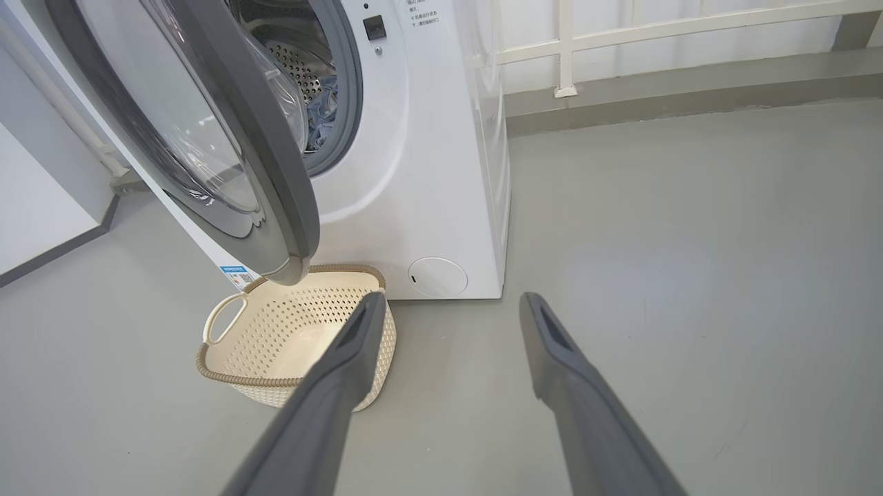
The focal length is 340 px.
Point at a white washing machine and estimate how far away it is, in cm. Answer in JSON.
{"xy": [210, 80], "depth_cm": 20.3}
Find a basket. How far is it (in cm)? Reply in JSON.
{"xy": [286, 324], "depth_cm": 65.4}
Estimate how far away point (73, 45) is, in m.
0.393
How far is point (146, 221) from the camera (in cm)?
132.2
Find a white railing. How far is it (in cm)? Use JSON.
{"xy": [559, 47], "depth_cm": 100.9}
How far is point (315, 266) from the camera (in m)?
0.610
